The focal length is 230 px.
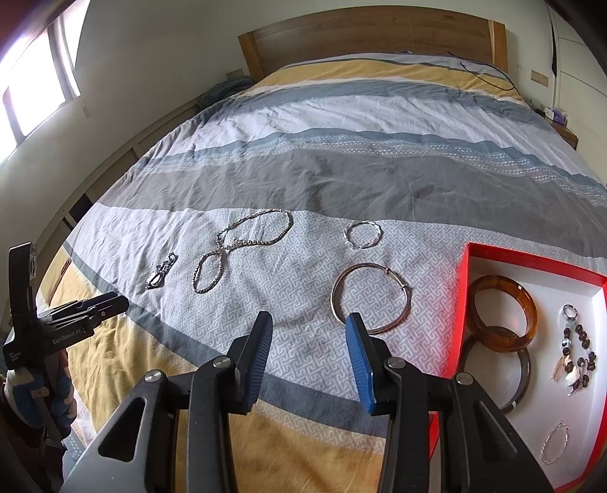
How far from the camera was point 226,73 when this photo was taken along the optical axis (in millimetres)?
1433

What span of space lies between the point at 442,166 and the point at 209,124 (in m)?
0.93

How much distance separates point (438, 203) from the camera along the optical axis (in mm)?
239

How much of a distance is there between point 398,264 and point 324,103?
611 mm

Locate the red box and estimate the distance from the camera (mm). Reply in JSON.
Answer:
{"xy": [460, 303], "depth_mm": 149}

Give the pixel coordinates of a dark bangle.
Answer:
(525, 374)

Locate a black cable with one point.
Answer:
(485, 79)

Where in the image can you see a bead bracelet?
[576, 357]

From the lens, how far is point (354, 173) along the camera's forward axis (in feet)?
1.02

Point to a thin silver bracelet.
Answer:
(555, 441)

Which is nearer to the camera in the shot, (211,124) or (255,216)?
(255,216)

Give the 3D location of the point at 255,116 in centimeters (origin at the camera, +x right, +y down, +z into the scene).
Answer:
(-17.6, -45.9, 64.6)

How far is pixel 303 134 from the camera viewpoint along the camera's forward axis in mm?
440

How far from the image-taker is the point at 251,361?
0.08 metres

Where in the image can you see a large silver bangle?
(333, 297)

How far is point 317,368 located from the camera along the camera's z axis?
166mm

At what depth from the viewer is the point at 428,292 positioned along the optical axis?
182 millimetres

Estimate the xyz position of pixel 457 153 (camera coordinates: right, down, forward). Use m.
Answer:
(0.249, -0.177, 0.305)

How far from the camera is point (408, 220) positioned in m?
0.23

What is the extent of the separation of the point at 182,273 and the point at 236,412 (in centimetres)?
24.2

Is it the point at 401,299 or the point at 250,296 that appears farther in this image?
the point at 250,296

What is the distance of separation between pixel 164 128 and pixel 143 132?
0.19 metres

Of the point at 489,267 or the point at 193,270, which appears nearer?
the point at 489,267
